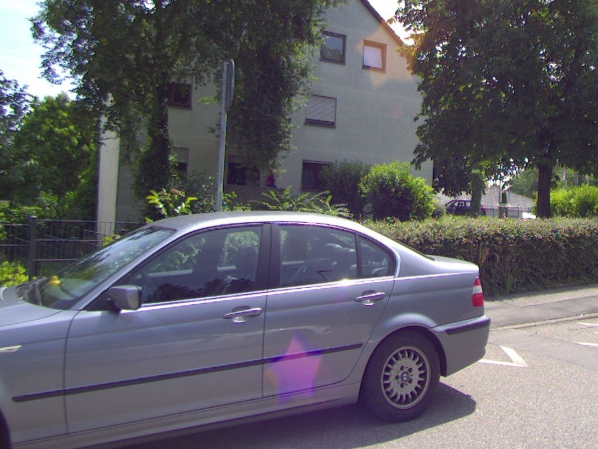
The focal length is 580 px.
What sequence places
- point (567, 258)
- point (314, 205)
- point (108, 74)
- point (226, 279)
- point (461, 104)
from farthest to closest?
point (314, 205)
point (461, 104)
point (108, 74)
point (567, 258)
point (226, 279)

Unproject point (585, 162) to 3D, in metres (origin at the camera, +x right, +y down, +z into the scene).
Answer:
(7.54, -1.55, 14.53)

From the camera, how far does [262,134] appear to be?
17350mm

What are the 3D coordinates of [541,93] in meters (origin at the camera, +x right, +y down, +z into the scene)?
(6.31, -3.29, 14.41)

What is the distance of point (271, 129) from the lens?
17.7 metres

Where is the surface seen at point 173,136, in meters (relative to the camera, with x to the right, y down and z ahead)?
(-4.71, -3.24, 22.69)

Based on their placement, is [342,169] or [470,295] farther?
[342,169]

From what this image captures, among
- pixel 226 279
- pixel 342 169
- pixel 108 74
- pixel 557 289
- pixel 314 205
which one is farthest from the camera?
pixel 342 169

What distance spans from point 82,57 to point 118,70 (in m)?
1.00

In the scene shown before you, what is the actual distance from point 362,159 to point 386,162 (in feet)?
13.9

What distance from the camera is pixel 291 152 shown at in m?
24.6

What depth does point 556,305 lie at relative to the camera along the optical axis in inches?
319

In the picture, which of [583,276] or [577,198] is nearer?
[583,276]

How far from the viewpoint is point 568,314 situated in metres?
7.58

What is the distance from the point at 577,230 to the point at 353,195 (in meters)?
13.9

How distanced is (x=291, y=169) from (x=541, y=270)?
15951 mm

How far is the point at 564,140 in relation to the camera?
48.2ft

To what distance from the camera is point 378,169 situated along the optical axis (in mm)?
21486

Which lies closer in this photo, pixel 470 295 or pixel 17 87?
pixel 470 295

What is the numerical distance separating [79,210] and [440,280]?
26263mm

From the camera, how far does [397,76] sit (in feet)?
86.8

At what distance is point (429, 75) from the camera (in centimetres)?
2111

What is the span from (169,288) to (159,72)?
1493 cm
